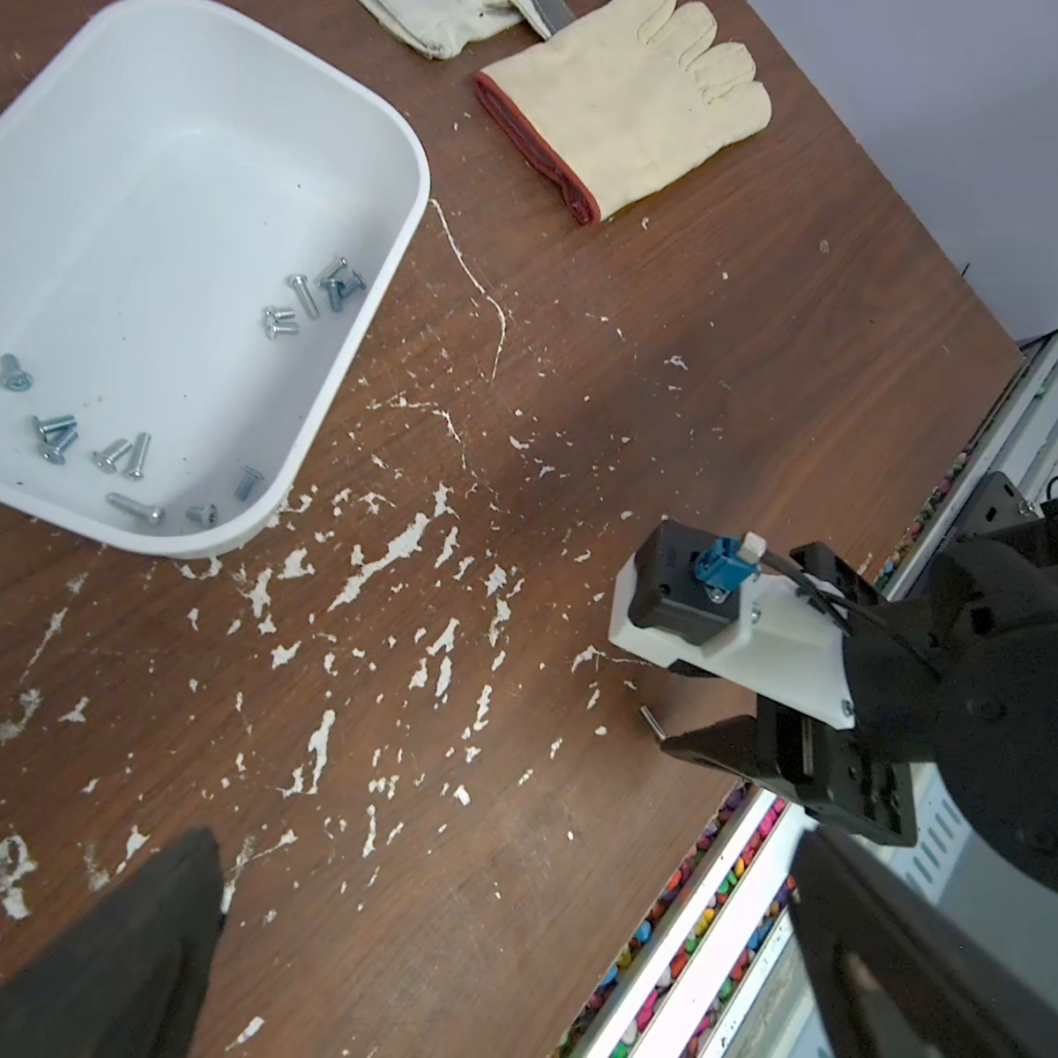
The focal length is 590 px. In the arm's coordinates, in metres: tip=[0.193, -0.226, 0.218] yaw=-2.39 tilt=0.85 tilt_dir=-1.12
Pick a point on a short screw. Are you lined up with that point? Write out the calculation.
Short screw: pixel (55, 450)
Spot straight below the gripper: (361, 782)
Offset right in the image: about -0.147 m
Offset up in the image: about 0.134 m
Image right, in the arm's axes = (cos(yaw), sin(yaw)) = (cos(-2.39), sin(-2.39)) = (-0.731, -0.683)
Image up, in the arm's axes = (-sin(yaw), cos(yaw)) = (0.683, -0.731)
Move = offset right * image right + offset up * image up = -0.147 * (-0.731, -0.683) + 0.134 * (0.683, -0.731) = (0.199, 0.002) m
Goal = tip + move = (0.193, -0.226) + (0.199, 0.002) = (0.392, -0.224) m
Length of the move = sqrt(0.199^2 + 0.002^2) = 0.199 m
Lined up (within 0.02 m)? 0.199 >= 0.02, so no
